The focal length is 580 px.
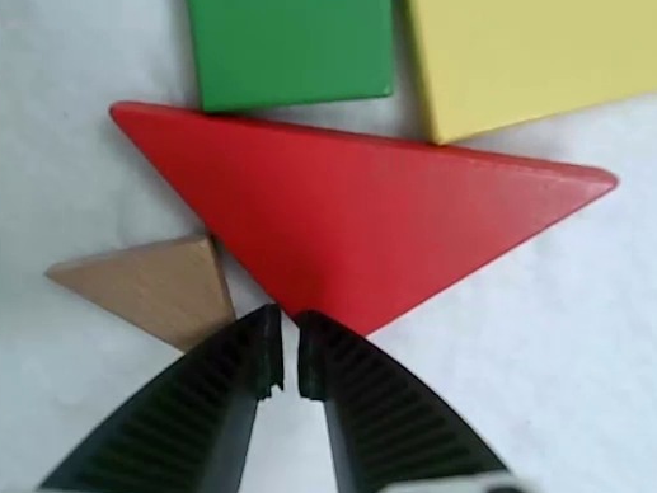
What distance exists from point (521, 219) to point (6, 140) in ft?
0.327

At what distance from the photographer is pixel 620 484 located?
14.5 centimetres

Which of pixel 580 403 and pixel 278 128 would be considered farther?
pixel 580 403

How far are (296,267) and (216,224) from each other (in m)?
0.018

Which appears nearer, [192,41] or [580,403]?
[192,41]

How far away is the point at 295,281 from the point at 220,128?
0.108ft

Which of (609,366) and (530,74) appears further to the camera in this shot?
(609,366)

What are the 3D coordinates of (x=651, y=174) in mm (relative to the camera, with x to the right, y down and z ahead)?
(64, -14, 119)

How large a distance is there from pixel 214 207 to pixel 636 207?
0.085 meters

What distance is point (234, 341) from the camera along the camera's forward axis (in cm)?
11.0

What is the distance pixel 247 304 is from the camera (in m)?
0.126

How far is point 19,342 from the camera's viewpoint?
0.414ft

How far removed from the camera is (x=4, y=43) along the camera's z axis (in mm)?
105

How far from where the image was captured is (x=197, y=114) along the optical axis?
0.103m

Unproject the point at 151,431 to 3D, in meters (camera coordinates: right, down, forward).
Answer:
(-0.027, 0.029, 0.088)

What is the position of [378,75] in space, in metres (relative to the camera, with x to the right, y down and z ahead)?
(0.008, -0.029, 0.097)

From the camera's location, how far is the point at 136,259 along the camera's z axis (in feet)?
0.374

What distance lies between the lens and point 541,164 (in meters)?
0.107

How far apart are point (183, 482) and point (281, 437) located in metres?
0.059

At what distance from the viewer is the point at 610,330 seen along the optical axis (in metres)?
0.130
